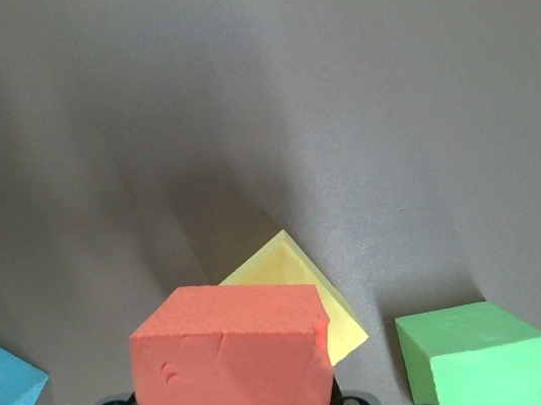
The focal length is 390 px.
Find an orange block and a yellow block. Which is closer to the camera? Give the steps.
Orange block: at (231, 369), depth ≈ 11.0 cm
Yellow block: at (279, 263), depth ≈ 19.9 cm
Depths: 11.0 < 19.9
Closer to the camera: orange block
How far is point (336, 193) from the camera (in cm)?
23.8
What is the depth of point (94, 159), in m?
0.241
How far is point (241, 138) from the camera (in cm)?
23.7
